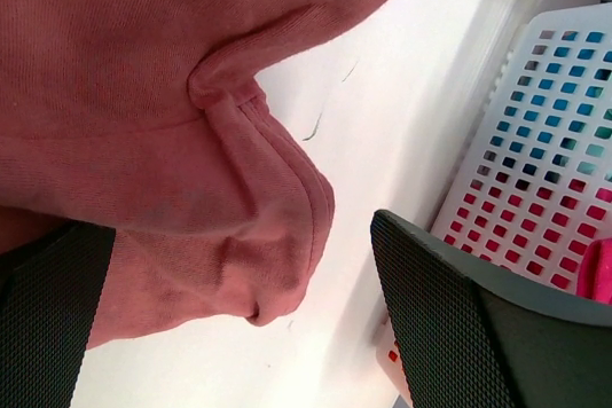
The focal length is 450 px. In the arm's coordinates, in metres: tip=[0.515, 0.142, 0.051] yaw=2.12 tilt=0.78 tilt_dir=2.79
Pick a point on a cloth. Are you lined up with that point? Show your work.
Cloth: at (76, 37)
Where the gripper would land if lowered straight down: (238, 217)
Gap right in the image ≈ -0.042 m
Gap up in the image ≈ 0.061 m
Image right, in the arm's axes = (cos(yaw), sin(yaw)) = (cos(2.12), sin(2.12)) = (-0.522, 0.853)
Image up, in the arm's axes = (-sin(yaw), cos(yaw)) = (-0.853, -0.522)
Move = gap right * image right + gap up * image up = -0.042 * (-0.522, 0.853) + 0.061 * (-0.853, -0.522) = (-0.030, -0.068) m
New position = tip + move = (0.515, 0.142) + (-0.030, -0.068) = (0.485, 0.074) m
Length of the move = sqrt((-0.030)^2 + (-0.068)^2) = 0.074 m
Lined up (within 0.02 m)? 0.074 >= 0.02, so no
